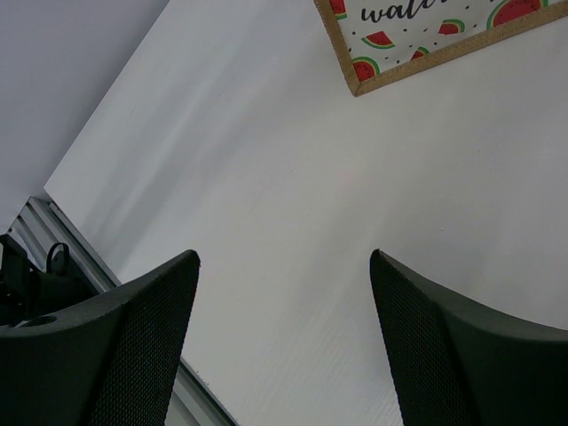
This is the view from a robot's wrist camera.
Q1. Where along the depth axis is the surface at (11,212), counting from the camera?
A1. Roughly 662 millimeters

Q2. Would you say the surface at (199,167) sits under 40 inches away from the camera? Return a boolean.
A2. True

